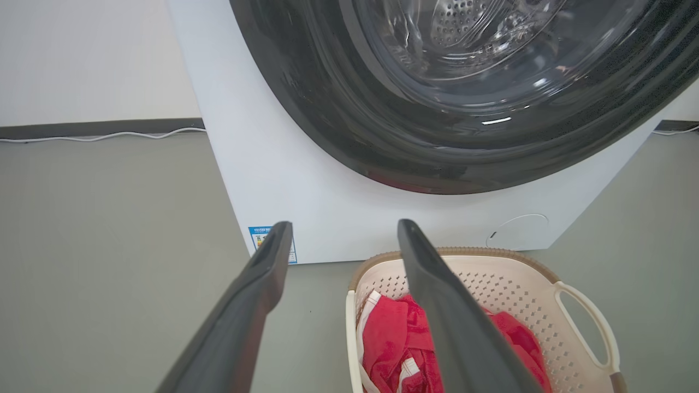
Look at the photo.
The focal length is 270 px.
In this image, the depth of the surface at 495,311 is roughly 0.43 m.
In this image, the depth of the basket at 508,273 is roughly 0.40 m.
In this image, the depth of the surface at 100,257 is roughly 0.47 m.
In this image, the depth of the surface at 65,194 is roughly 0.58 m.
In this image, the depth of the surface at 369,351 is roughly 0.37 m.
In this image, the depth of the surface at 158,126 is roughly 0.73 m.
